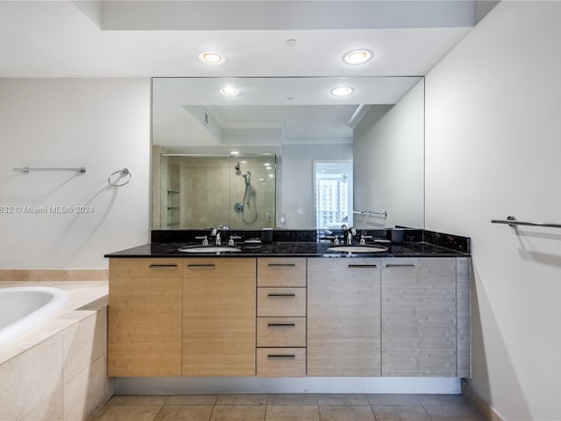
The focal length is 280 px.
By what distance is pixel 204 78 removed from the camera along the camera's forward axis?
218cm

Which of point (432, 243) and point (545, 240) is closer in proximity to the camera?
point (545, 240)

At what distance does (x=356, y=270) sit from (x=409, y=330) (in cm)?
47

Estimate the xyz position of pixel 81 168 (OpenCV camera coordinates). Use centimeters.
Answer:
(-156, -33, 221)

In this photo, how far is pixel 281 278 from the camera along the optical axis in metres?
1.67

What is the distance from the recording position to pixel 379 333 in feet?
5.38

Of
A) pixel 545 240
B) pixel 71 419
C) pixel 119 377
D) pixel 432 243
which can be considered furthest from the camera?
pixel 432 243

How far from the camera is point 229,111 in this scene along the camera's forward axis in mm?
2291

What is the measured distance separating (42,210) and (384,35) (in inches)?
108

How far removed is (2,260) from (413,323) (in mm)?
3015

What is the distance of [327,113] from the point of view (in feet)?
7.60

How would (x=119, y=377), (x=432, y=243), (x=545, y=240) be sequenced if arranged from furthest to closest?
(x=432, y=243) > (x=119, y=377) > (x=545, y=240)

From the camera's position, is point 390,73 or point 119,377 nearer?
point 119,377

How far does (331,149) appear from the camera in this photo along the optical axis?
238cm

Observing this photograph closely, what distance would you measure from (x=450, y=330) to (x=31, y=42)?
3085mm

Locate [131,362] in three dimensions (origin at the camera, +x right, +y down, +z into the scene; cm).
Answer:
(-88, 89, 166)

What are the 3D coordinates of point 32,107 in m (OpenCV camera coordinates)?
(-1.94, -0.80, 2.20)

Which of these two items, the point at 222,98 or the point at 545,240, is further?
the point at 222,98

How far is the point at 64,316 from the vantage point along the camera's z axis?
1.53 metres

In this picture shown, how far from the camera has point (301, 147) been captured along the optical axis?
238cm

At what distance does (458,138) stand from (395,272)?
3.03 ft

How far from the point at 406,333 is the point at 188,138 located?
6.90 ft

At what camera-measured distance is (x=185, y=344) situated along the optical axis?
5.43 feet
